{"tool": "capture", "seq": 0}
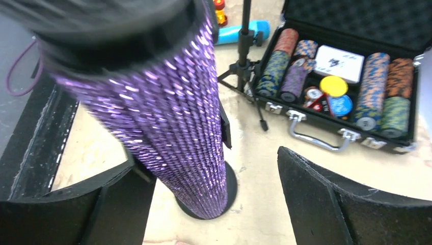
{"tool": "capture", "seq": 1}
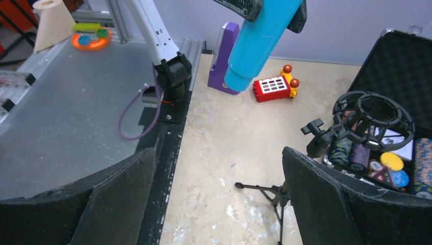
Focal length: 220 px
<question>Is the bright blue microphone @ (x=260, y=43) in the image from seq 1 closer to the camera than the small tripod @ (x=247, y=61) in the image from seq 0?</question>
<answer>Yes</answer>
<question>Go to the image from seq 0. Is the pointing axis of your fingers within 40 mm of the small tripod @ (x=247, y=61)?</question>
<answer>No</answer>
